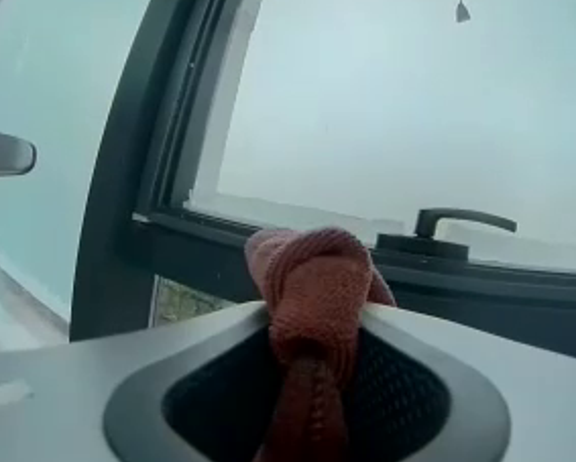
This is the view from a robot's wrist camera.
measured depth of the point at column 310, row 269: 3.6 inches
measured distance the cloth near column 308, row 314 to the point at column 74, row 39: 39.5 inches
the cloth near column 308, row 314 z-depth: 3.3 inches
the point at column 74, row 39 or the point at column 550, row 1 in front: The point at column 550, row 1
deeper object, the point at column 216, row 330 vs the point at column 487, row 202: The point at column 487, row 202
